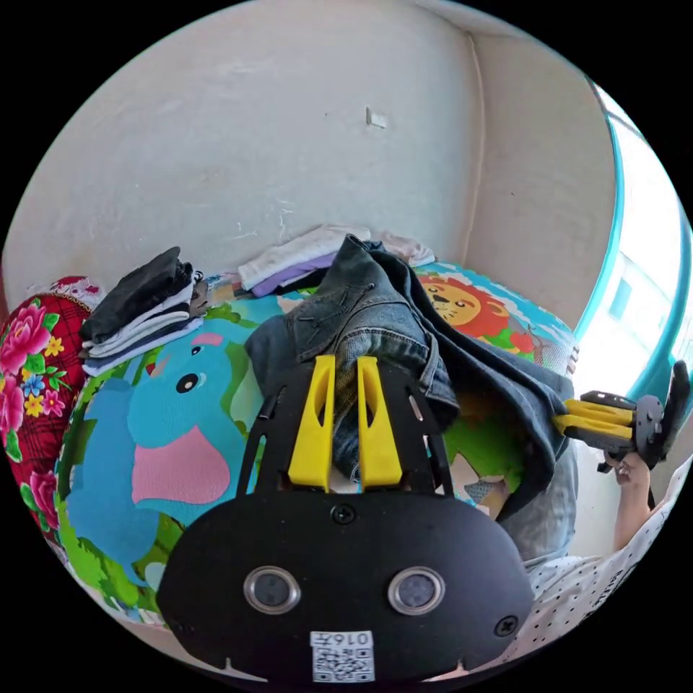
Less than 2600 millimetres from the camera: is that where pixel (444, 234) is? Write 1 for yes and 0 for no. 1
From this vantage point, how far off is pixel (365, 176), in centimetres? 84.1
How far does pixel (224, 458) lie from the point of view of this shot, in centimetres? 23.4
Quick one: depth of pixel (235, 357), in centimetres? 39.6
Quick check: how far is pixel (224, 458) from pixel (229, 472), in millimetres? 24
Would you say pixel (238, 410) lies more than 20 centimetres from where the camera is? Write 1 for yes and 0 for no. 1
